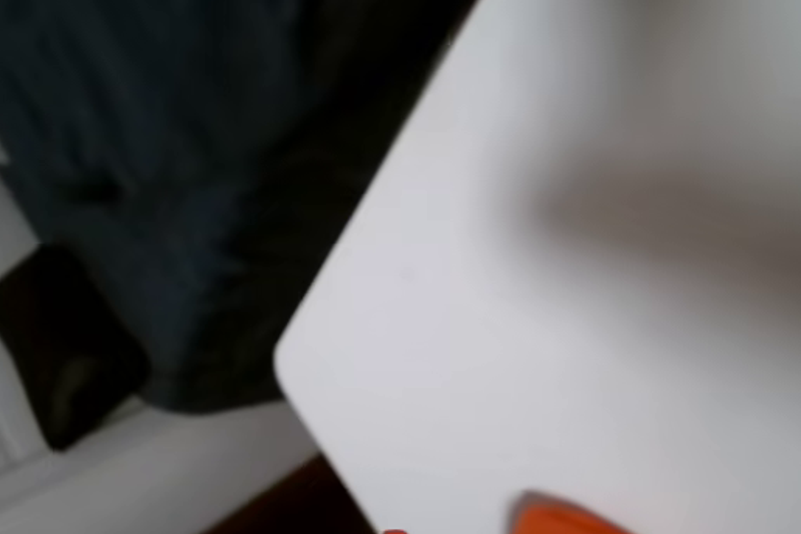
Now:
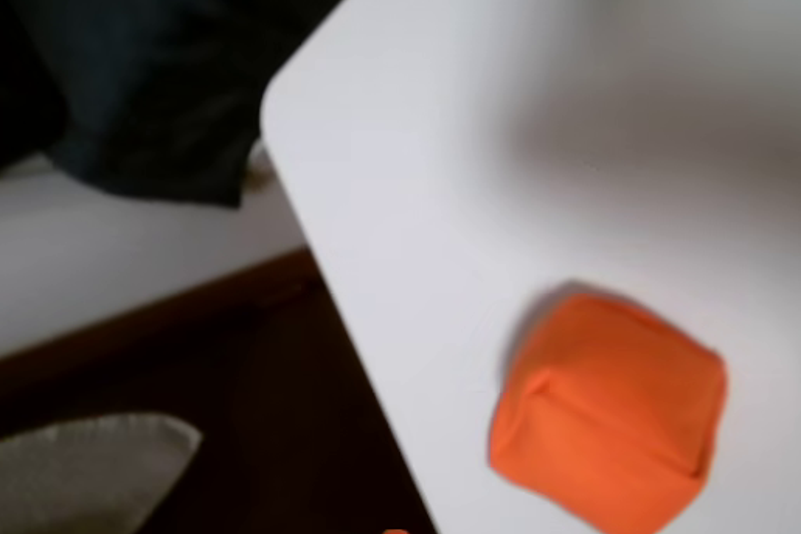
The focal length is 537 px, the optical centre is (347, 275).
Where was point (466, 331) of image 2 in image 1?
out of view
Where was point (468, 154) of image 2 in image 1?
[418, 387]
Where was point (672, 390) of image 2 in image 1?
out of view
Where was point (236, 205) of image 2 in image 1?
hidden
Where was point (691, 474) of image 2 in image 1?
out of view
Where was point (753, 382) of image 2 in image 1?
out of view
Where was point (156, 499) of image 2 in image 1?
out of view
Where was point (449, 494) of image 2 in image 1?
out of view
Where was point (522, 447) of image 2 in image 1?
out of view
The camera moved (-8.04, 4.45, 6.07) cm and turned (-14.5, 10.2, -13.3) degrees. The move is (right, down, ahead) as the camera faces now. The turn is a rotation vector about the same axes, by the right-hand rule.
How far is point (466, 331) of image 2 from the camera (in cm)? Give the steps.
Match in image 1: out of view, so can't triangulate
Depth ≈ 29.0 cm
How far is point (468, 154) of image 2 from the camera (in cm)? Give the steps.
Match in image 1: (418, 387)
Lens distortion: small
With the camera's turn undone = (418, 387) rotated by (14.5, -10.2, 13.3) degrees = (310, 252)
Disparity in x = 310 - 468 = -158 px
Pixels from centre = 310 - 347 = -37 px
Depth = (focal length × move right - pixels from centre × move ahead) / disparity = (537 × (-8.04) - (-37) × 6.07) / (-158) = (-4317.48 - (-224.59)) / (-158) = -4092.89 / (-158) = 25.9 cm
